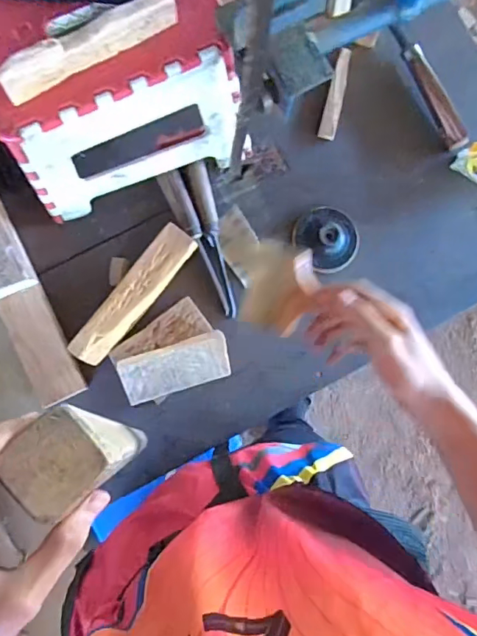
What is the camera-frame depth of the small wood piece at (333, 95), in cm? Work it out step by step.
Opposite edges: (347, 48), (324, 140)
Actual size across the line of sight ≈ 13.7 cm
Size in the image = √((347 − 324)² + (140 − 48)²) = 95 px
Focal length ≈ 500 px
Depth = focal length × actual size ÷ size in the image = 500 × 13.7 ÷ 95 = 72.1 cm
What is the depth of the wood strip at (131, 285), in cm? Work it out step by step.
Opposite edges: (185, 232), (80, 361)
Actual size across the line of sight ≈ 21.8 cm
Size in the image = √((185 − 80)² + (361 − 232)²) = 166 px
Depth = focal length × actual size ÷ size in the image = 500 × 21.8 ÷ 166 = 65.7 cm
